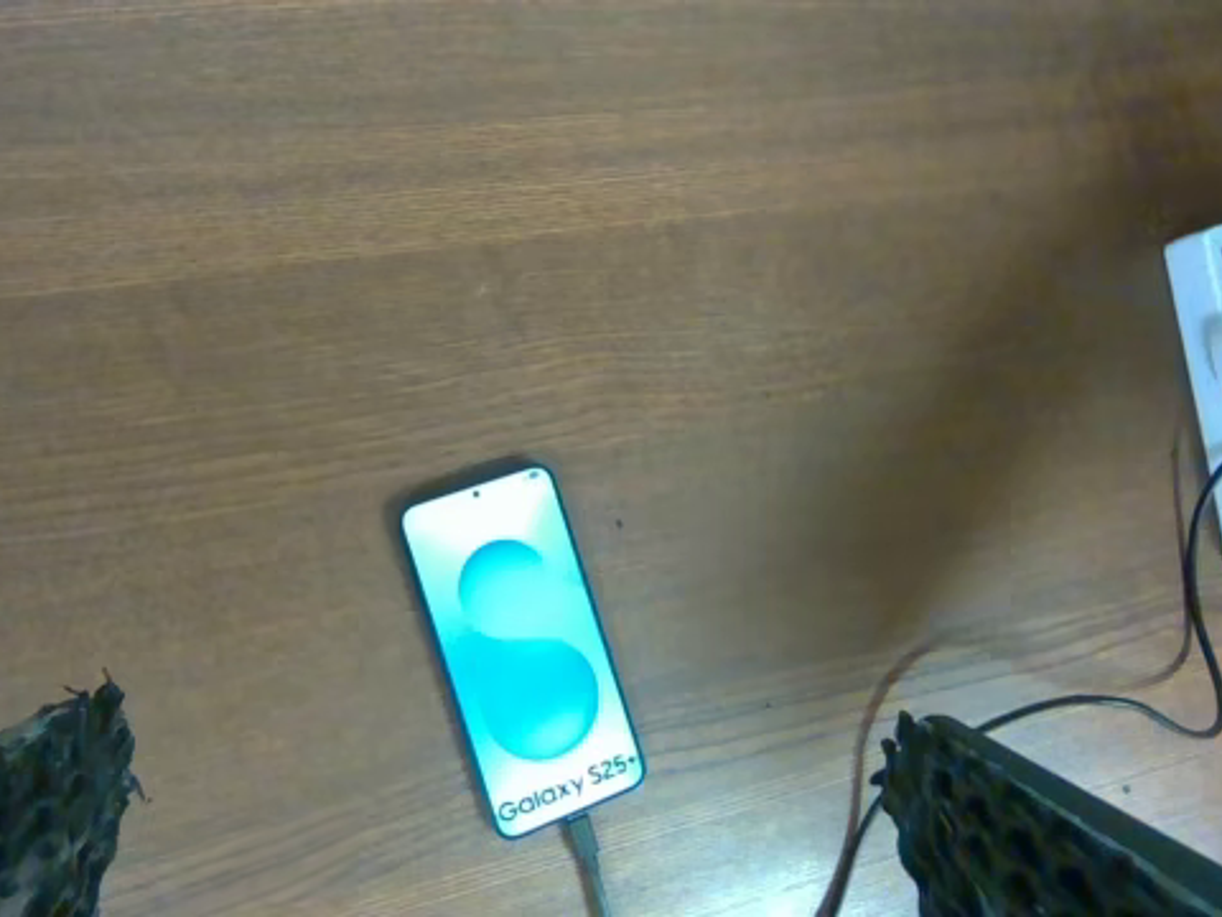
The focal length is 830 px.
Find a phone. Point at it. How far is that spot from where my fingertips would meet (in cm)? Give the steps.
Where the fingertips would meet: pixel (515, 753), depth ≈ 9.5 cm
Phone: pixel (497, 564), depth ≈ 37.5 cm
Forward = object depth - fingertip depth = 37.5 - 9.5 = 28.0 cm
Right of the fingertips ≈ -1.1 cm
Down from the fingertips ≈ 1.3 cm
Distance = sqrt(forward^2 + right^2 + down^2) = sqrt(28.0^2 + (-1.1)^2 + 1.3^2) = 28.1 cm
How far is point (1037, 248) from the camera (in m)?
0.484
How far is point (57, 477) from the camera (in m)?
0.344
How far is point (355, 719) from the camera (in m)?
0.365
